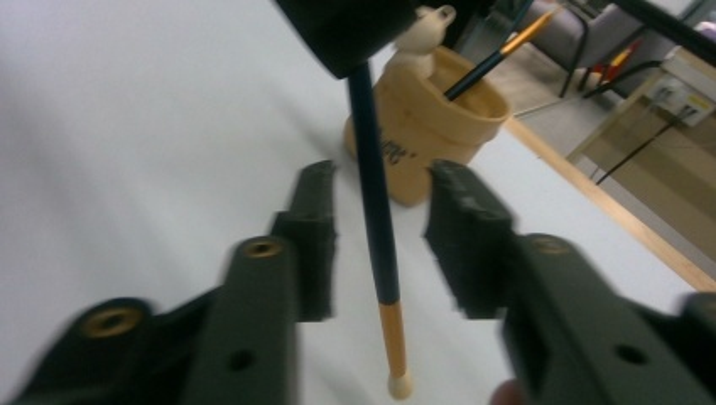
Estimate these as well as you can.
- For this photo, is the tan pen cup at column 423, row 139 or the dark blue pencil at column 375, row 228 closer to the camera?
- Of the two, the tan pen cup at column 423, row 139 and the dark blue pencil at column 375, row 228, the one nearest the camera is the dark blue pencil.
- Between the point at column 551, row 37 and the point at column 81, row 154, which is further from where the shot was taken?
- Checking the point at column 81, row 154 against the point at column 551, row 37, the farther from the camera turns out to be the point at column 551, row 37.
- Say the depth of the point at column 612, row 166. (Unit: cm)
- The range from the camera to the point at column 612, row 166 is 132.1cm.
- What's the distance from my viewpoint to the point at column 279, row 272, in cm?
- The point at column 279, row 272 sits 6.5cm from the camera.
